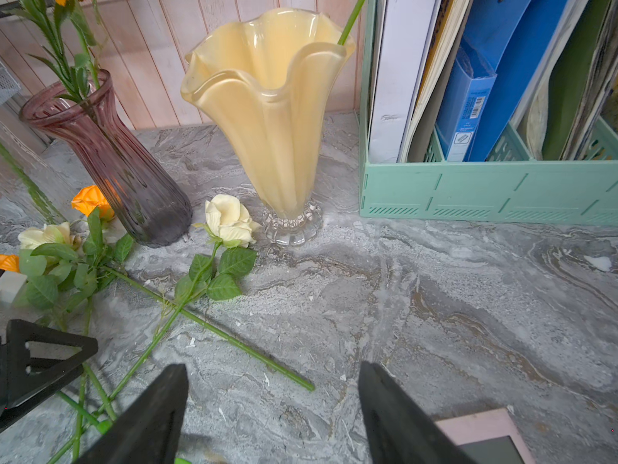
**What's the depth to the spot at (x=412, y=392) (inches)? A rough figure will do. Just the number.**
11

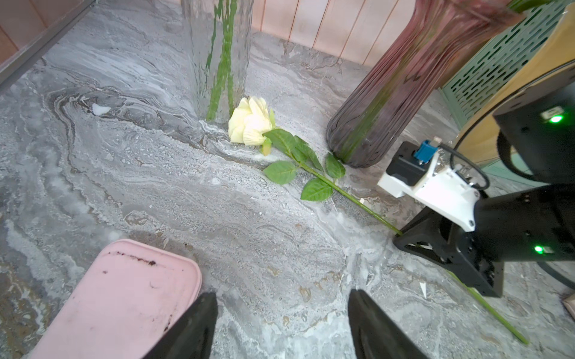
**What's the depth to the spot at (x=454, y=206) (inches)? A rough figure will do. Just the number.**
8

